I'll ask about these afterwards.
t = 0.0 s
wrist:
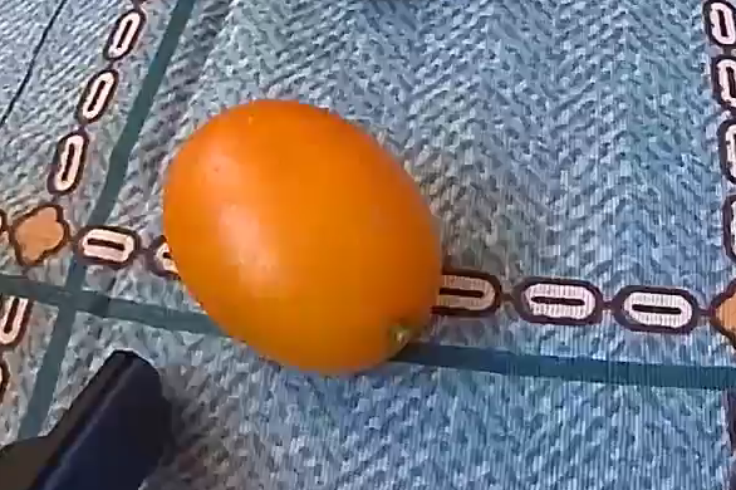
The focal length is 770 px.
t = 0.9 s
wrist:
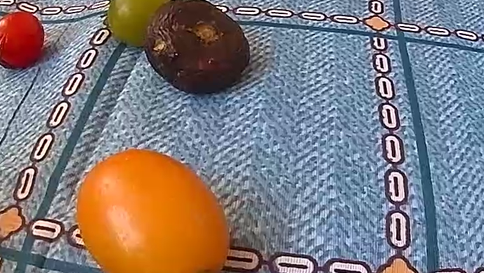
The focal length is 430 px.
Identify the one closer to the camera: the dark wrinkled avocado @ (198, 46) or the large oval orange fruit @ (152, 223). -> The large oval orange fruit, by the look of it.
